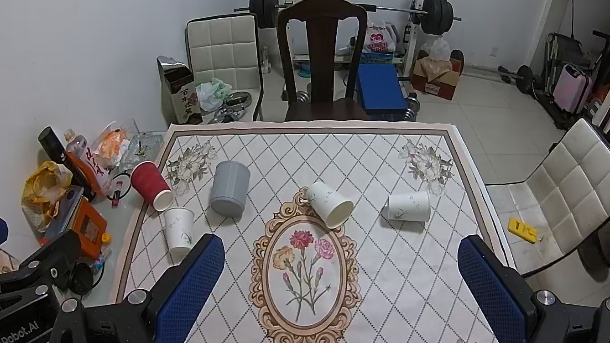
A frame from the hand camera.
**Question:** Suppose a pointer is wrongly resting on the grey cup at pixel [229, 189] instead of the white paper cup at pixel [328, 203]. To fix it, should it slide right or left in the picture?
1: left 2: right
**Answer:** 2

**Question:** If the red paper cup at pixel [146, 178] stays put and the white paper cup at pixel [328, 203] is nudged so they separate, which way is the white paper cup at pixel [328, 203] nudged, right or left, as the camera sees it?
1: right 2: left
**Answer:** 1

